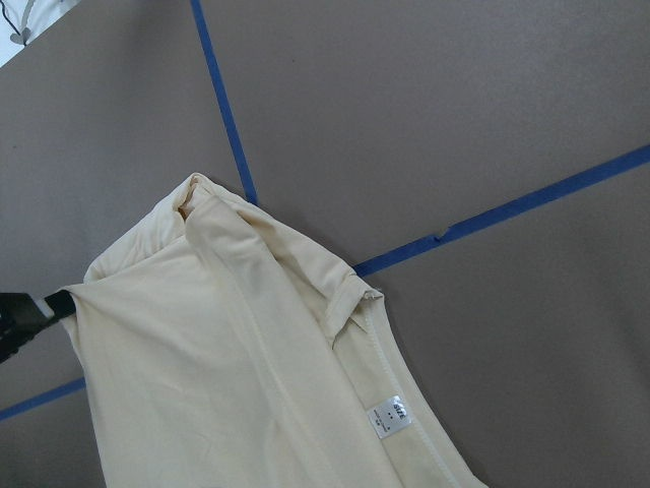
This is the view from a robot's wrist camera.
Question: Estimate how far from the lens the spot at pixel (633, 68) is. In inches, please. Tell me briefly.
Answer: Looking through the camera, the spot at pixel (633, 68) is about 11.4 inches away.

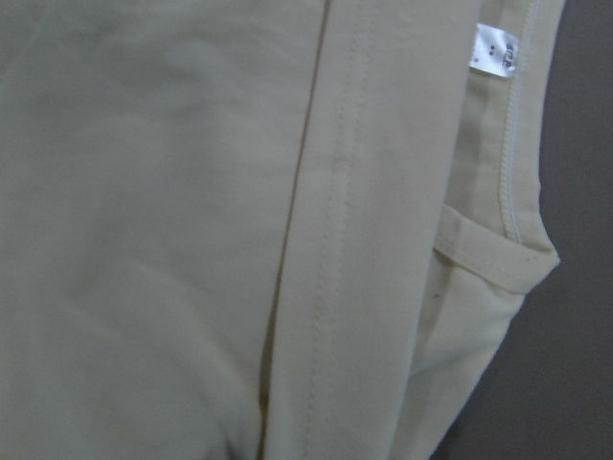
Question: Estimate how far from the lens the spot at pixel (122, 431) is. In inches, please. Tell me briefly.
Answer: Looking through the camera, the spot at pixel (122, 431) is about 5.9 inches away.

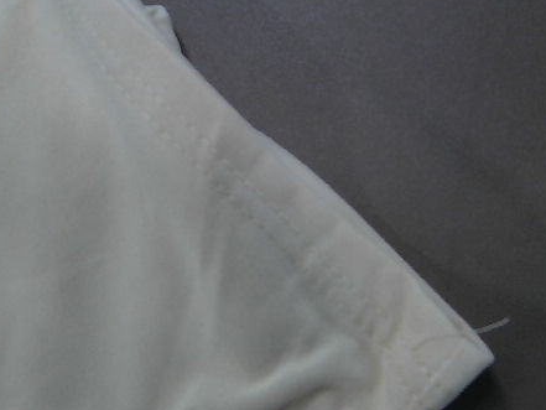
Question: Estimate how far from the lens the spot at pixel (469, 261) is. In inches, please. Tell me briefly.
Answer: Looking through the camera, the spot at pixel (469, 261) is about 6.0 inches away.

